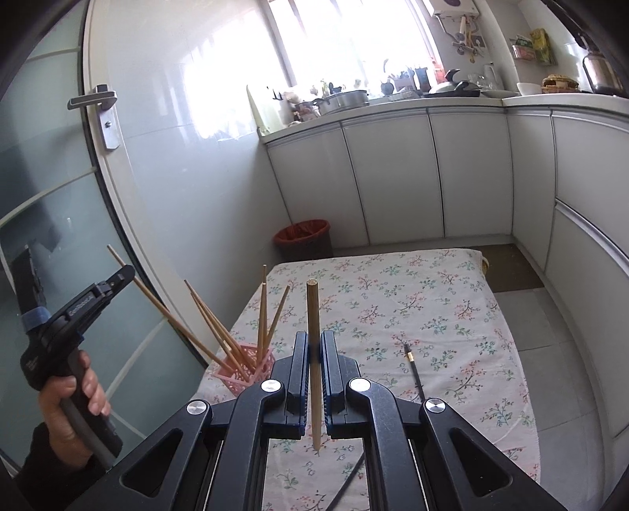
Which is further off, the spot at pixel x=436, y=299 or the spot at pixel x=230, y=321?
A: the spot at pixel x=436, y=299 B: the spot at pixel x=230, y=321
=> B
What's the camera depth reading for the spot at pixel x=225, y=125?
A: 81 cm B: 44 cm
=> A
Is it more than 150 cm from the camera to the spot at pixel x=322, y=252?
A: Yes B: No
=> B
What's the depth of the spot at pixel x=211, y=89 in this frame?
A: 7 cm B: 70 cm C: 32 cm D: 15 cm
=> B
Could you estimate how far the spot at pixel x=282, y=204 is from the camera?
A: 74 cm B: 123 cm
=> B
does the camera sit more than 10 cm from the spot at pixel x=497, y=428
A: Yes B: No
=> A
